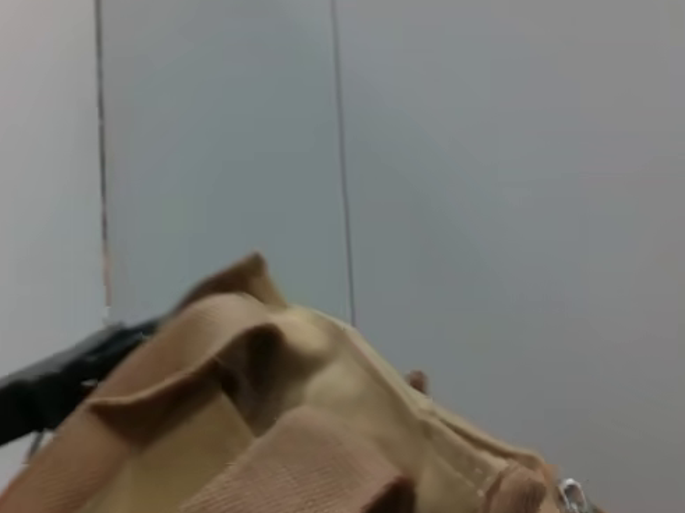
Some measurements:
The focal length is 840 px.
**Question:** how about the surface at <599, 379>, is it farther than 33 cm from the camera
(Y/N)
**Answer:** Y

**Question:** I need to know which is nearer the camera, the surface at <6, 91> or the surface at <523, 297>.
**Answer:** surface at <523, 297>

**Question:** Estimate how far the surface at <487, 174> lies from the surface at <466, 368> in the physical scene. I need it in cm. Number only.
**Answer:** 16.3

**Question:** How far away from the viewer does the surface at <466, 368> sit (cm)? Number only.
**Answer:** 70.5

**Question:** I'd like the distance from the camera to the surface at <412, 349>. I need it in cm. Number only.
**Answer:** 74.1

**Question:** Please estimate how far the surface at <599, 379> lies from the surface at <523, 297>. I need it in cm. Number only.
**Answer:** 8.6

